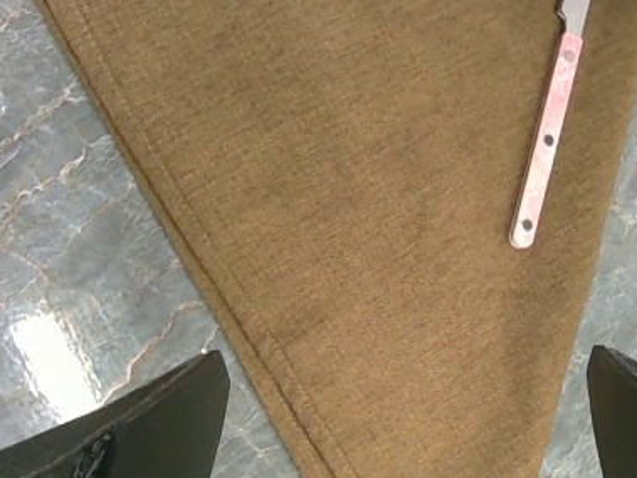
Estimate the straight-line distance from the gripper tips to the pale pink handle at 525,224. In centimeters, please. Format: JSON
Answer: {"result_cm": 21.1}
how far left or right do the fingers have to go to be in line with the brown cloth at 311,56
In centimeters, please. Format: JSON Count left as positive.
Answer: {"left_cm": 4.4}
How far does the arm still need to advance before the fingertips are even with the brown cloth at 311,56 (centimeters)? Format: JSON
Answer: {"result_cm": 19.1}
